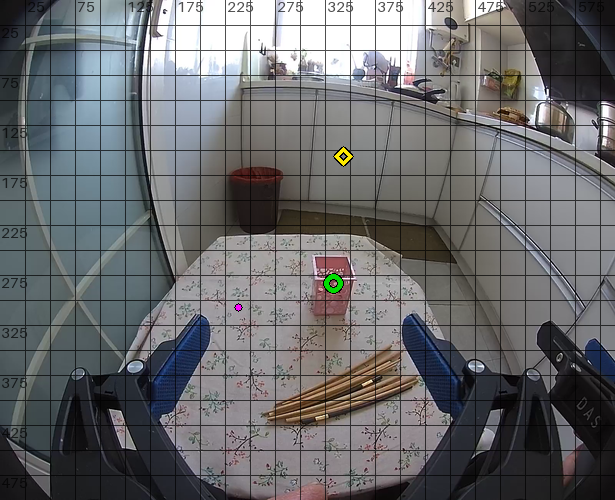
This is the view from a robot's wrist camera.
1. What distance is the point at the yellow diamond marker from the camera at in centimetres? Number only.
121.0
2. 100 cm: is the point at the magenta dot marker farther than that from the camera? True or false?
False
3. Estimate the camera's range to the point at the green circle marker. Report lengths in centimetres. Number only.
42.9
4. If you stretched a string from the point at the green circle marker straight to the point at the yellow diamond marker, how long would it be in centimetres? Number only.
98.0
